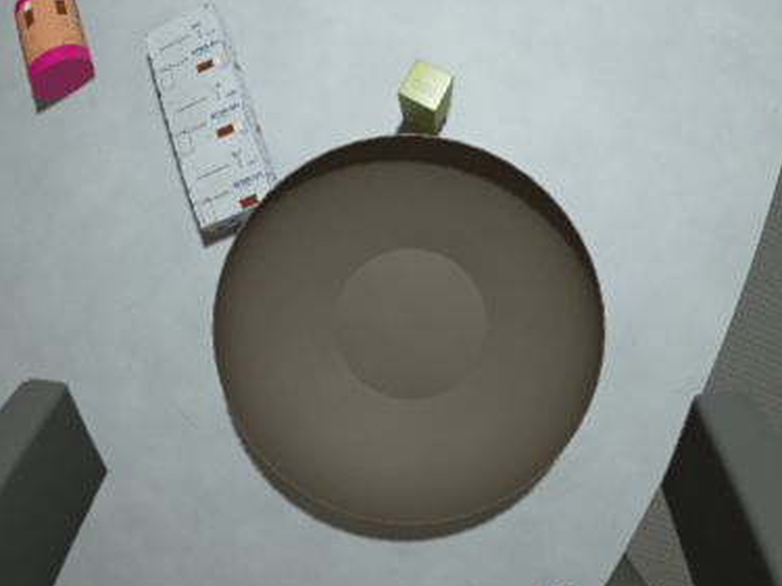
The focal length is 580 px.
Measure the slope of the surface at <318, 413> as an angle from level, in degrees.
30°
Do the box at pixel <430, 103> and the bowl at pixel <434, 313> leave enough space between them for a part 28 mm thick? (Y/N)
N
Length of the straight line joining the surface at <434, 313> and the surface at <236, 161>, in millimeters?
186 mm
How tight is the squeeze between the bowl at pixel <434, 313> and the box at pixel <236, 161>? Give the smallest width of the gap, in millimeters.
14 mm
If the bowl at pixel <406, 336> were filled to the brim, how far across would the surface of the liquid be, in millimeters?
256 mm
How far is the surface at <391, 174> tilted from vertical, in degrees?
48°
